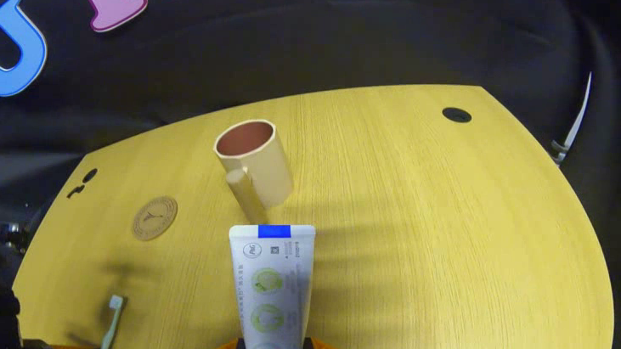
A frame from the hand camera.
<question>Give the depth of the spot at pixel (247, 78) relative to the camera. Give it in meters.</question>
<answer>0.511 meters</answer>
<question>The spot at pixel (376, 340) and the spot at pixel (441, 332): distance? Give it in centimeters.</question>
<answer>6.5 centimeters</answer>
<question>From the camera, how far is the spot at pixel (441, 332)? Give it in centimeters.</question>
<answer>19.7 centimeters</answer>
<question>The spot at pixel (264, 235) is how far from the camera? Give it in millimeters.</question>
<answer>117 millimeters</answer>
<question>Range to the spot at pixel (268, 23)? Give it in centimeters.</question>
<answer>40.1 centimeters</answer>
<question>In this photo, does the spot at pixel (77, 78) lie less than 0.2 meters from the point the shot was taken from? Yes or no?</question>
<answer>no</answer>
